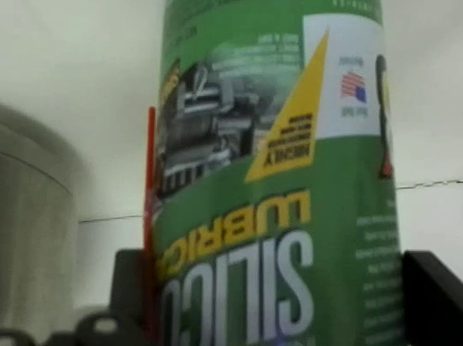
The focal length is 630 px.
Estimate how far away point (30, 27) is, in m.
0.22
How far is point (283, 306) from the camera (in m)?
0.13
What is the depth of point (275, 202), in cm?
13.8
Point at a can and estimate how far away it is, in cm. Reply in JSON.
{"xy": [277, 253], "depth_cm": 13.4}
